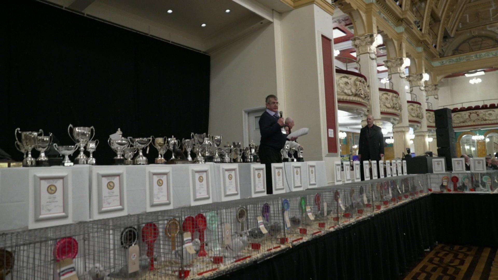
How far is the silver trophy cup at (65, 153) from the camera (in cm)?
228.5
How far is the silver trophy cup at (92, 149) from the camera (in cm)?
246.5
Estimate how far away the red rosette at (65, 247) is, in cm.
130.6
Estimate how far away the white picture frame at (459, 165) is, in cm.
589.5
